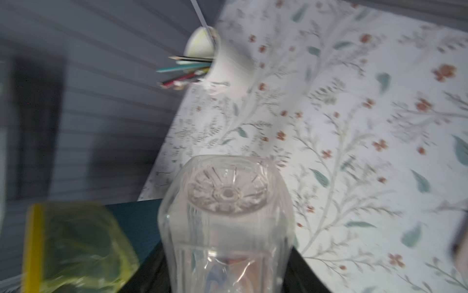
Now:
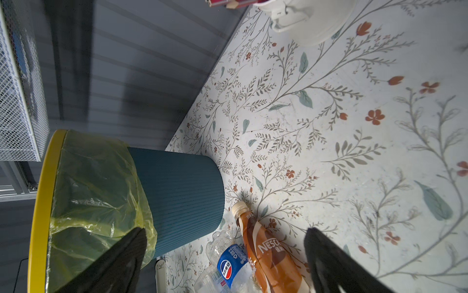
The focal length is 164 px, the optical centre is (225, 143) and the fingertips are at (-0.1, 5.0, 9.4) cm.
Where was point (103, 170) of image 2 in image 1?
[85, 228]
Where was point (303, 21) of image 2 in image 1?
[226, 88]
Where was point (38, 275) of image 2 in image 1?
out of view
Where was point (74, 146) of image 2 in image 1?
[55, 213]
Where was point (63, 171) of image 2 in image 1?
[49, 237]
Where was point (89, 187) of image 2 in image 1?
[74, 246]
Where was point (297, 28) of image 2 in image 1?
[224, 92]
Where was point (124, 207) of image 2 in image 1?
[110, 257]
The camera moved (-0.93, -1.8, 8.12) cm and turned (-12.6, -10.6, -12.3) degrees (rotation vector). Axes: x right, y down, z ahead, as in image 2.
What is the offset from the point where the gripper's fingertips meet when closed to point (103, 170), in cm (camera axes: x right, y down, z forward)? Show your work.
Same point in image 1: (85, 228)
Lens distortion: small
With the camera's turn undone = (85, 228) rotated by (12.6, 10.6, 12.3) degrees = (129, 157)
Disparity in x = 129 - 103 = 26 px
Pixels from centre = 129 - 225 = -96 px
Depth = (focal length * move right - pixels from centre * move ahead) / disparity = (164 * (-0.93) - (-96) * 8.12) / 26 = (-152.52 - (-779.52)) / 26 = 627 / 26 = 24.1 cm
Right of the camera: about -17.9 cm
Down from the camera: about 3.7 cm
Offset = (right, down, depth) - fingertips = (-17.9, 3.7, 24.1) - (-0.1, 5.0, 9.4) = (-17.8, -1.3, 14.7) cm
Between the fingers? no
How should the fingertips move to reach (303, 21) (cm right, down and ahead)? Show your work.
Same point in image 1: (226, 88)
Lens distortion: small
With the camera's turn undone = (226, 88) rotated by (12.6, 10.6, 12.3) degrees = (276, 47)
Disparity in x = 276 - 303 = -27 px
Pixels from centre = 276 - 225 = 51 px
Depth = (focal length * move right - pixels from centre * move ahead) / disparity = (164 * (-0.93) - 51 * 8.12) / (-27) = (-152.52 - 414.12) / (-27) = -566.64 / (-27) = 21.0 cm
Right of the camera: about 10.1 cm
Down from the camera: about -14.6 cm
Offset = (right, down, depth) - fingertips = (10.1, -14.6, 21.0) - (-0.1, 5.0, 9.4) = (10.2, -19.6, 11.6) cm
Between the fingers? no
